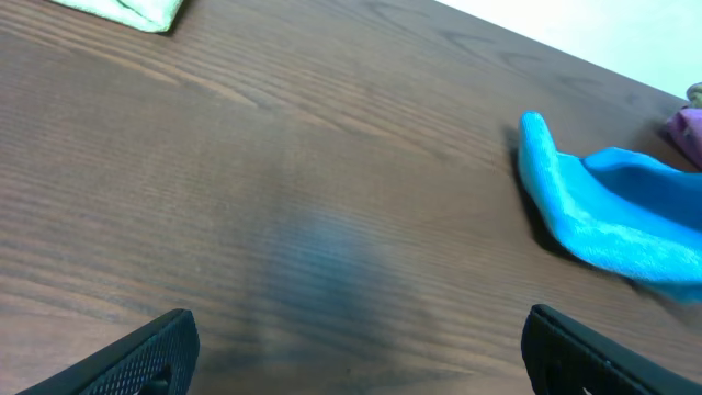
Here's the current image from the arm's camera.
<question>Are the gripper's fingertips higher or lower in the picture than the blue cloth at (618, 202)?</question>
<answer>Lower.</answer>
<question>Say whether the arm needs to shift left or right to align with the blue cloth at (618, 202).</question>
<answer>Right.</answer>
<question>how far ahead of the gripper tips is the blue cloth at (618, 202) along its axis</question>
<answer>25.2 cm.</answer>
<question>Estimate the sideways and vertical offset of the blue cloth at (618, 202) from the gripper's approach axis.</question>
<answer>Right by 27.1 cm, down by 9.1 cm.</answer>
